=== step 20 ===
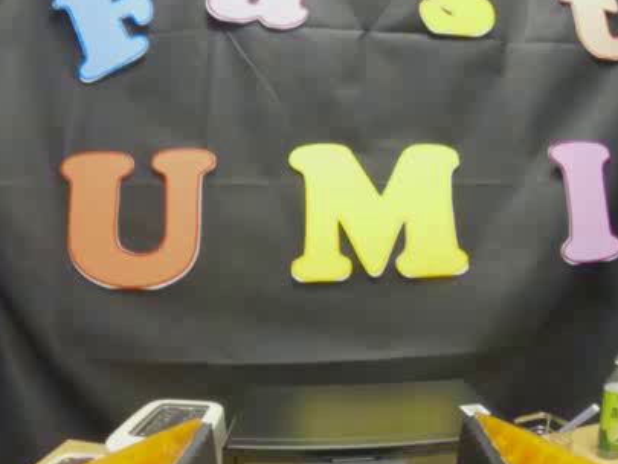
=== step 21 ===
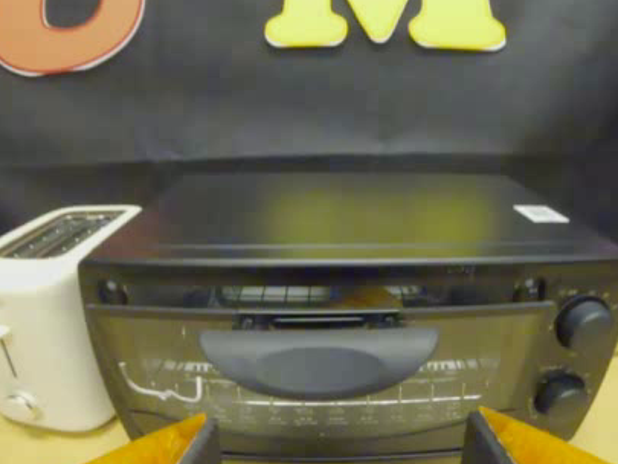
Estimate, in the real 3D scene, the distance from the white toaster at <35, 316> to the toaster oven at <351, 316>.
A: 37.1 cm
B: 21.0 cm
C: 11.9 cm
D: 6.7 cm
B
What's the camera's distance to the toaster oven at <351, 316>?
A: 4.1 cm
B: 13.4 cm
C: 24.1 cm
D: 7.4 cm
C
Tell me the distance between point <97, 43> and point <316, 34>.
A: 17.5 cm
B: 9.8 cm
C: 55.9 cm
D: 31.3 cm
D
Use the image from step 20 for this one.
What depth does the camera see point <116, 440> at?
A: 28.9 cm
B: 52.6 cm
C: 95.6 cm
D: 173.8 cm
B
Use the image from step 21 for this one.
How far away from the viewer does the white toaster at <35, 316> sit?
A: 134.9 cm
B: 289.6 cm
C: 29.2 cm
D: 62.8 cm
C
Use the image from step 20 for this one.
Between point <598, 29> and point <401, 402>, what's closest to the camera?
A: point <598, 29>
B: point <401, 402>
B
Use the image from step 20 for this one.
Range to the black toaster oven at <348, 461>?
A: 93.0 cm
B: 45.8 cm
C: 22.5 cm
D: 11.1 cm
B
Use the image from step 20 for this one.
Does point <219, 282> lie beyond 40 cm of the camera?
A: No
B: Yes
B
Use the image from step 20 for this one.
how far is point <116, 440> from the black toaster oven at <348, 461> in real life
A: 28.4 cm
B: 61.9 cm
A
